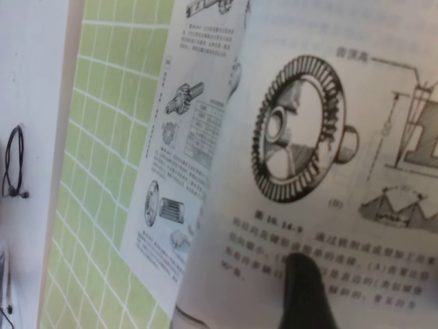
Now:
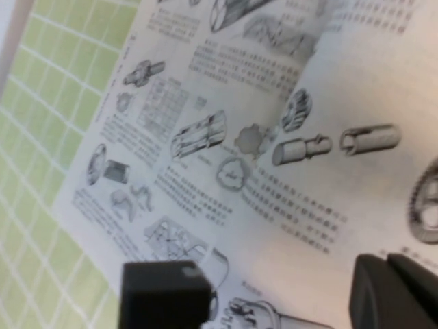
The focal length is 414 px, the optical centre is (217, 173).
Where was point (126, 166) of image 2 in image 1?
[179, 204]
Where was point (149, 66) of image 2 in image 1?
[188, 90]
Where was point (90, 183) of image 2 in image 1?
[149, 224]
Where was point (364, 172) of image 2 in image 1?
out of view
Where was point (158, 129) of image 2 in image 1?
[207, 159]
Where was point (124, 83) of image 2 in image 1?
[167, 112]
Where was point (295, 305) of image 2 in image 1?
out of view
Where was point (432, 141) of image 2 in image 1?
out of view
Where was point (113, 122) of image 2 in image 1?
[161, 156]
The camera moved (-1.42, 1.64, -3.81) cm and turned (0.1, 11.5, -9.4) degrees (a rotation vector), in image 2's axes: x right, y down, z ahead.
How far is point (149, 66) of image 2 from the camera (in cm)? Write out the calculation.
Same point in image 1: (188, 90)
Lens distortion: small
Without the rotation = (188, 90) rotated by (-0.1, -11.5, 9.4) degrees = (117, 77)
Shift in x = 117 - 149 = -32 px
Pixels from centre = 117 - 217 = -100 px
Depth = (focal length × move right - pixels from centre × move ahead) / shift = (414 × (-1.42) - (-100) × (-3.81)) / (-32) = (-587.88 - 381) / (-32) = -968.88 / (-32) = 30.3 cm
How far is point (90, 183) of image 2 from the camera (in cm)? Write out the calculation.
Same point in image 1: (149, 224)
Lens distortion: small
Without the rotation = (149, 224) rotated by (-0.1, -11.5, 9.4) degrees = (52, 208)
Shift in x = 52 - 90 = -38 px
Pixels from centre = 52 - 217 = -165 px
Depth = (focal length × move right - pixels from centre × move ahead) / shift = (414 × (-1.42) - (-165) × (-3.81)) / (-38) = (-587.88 - 628.65) / (-38) = -1216.53 / (-38) = 32.0 cm
